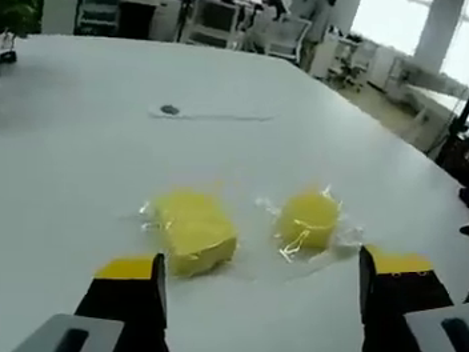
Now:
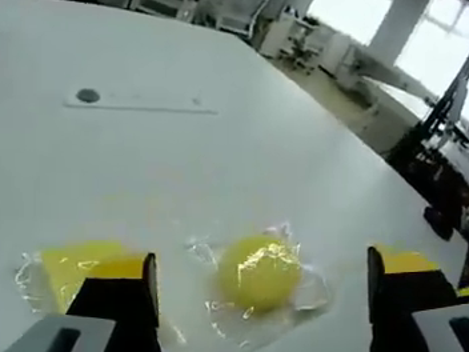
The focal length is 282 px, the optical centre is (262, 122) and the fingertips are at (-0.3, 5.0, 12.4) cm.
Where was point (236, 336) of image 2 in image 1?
[296, 262]
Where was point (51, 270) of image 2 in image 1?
[163, 207]
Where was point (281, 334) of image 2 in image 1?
[330, 263]
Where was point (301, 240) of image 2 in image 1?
[342, 199]
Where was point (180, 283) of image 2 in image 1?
[253, 229]
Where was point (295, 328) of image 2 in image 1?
[340, 261]
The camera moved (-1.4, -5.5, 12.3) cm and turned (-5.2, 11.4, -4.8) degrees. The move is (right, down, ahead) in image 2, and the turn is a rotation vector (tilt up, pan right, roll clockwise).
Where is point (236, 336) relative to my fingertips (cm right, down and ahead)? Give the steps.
Match in image 1: (296, 262)
Lens distortion: too large to triangulate
Estimated depth ≈ 20.4 cm
Right of the camera ≈ -2.4 cm
Down from the camera ≈ 19.7 cm
From the fingertips = (right, down, depth) - fingertips = (-2.4, 19.7, 20.4) - (-0.3, 5.0, 12.4) = (-2.1, 14.7, 8.0) cm
Is that point where the fingertips would close? no
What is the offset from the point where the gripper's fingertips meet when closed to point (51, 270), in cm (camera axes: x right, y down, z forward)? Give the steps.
Match in image 1: (163, 207)
Lens distortion: too large to triangulate
Estimated depth ≈ 14.1 cm
Right of the camera ≈ -15.4 cm
Down from the camera ≈ 10.8 cm
From the fingertips = (right, down, depth) - fingertips = (-15.4, 10.8, 14.1) - (-0.3, 5.0, 12.4) = (-15.1, 5.8, 1.7) cm
Is that point where the fingertips would close? no
